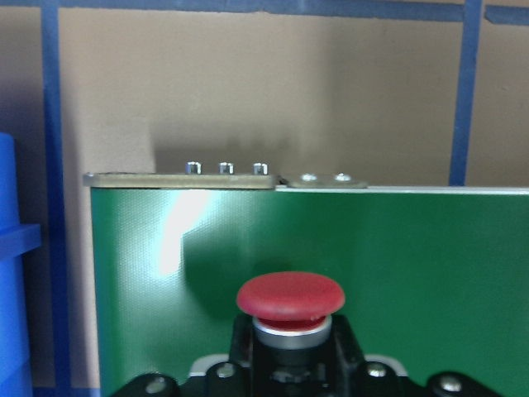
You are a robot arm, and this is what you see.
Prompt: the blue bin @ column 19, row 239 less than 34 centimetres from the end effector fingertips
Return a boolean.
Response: True

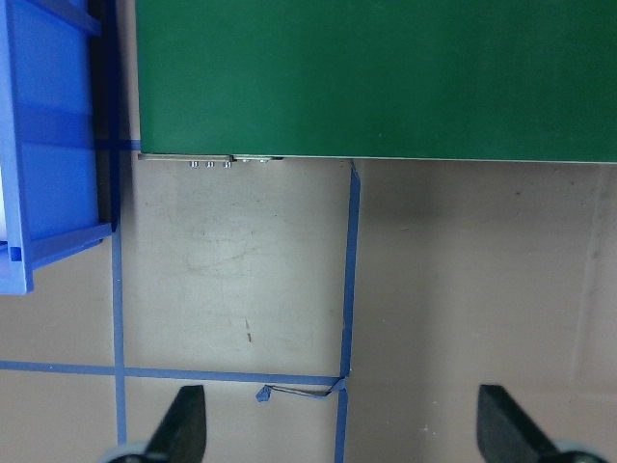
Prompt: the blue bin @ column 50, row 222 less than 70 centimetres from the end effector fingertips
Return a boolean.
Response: True

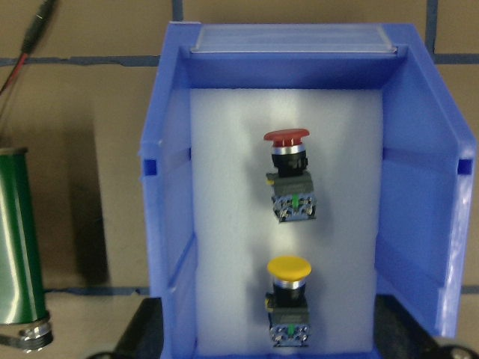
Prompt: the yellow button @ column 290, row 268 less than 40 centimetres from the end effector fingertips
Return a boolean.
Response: True

